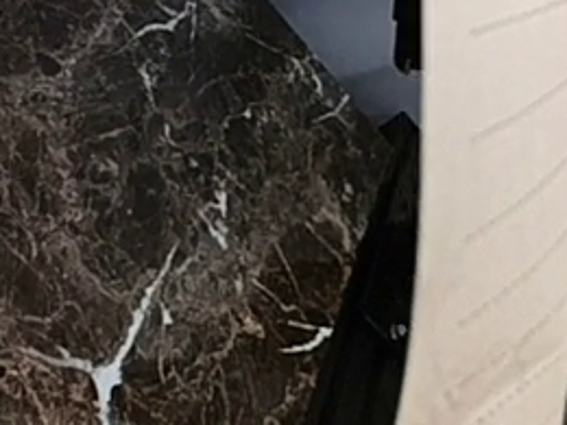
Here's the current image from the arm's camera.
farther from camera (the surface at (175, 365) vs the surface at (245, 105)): surface at (245, 105)
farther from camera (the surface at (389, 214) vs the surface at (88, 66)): surface at (389, 214)
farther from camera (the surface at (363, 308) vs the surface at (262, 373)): surface at (363, 308)
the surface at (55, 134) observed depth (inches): 15.2
